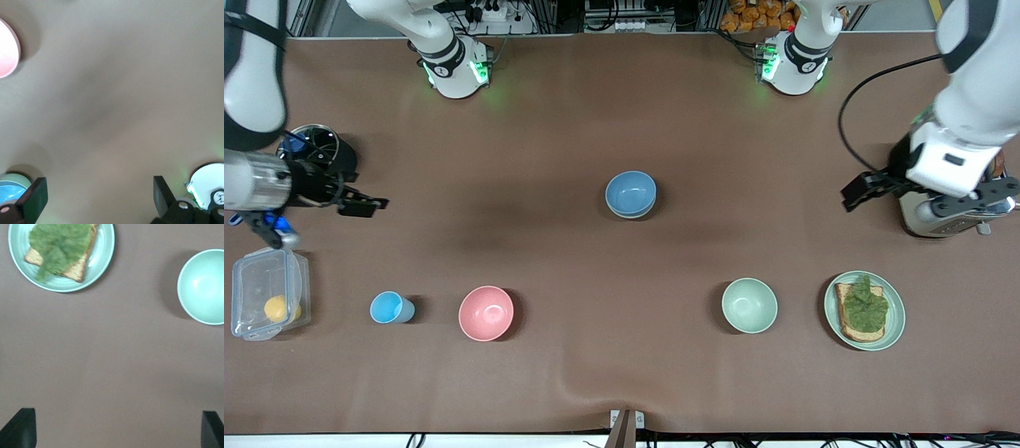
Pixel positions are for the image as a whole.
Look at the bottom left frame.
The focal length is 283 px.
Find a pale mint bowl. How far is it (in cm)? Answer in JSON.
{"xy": [214, 287], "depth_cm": 55.0}
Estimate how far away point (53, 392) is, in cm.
57.7
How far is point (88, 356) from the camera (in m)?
0.570
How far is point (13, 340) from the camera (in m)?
0.569
